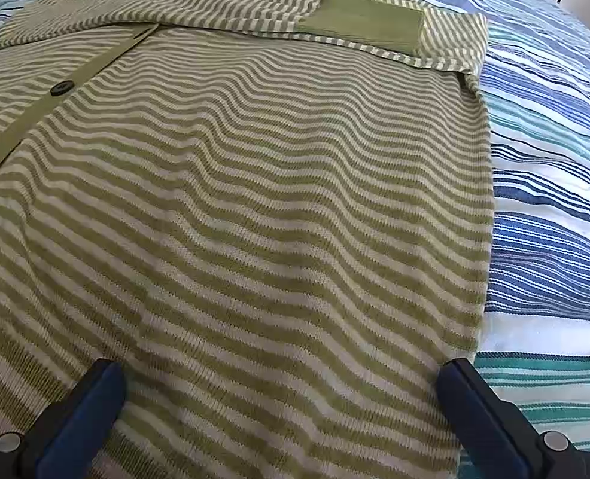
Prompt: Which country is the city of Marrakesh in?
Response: Morocco

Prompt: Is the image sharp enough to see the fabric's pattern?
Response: Yes, the stripes on the fabric are clearly visible.

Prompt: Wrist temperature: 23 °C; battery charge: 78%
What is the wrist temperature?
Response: The wrist temperature is 23 °C.

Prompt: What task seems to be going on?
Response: The gripper seems to be handling or folding a striped garment.

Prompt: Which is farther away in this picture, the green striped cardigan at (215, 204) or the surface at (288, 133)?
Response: surface at (288, 133)

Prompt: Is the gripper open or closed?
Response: The gripper is open, with its two fingers spread wide apart.

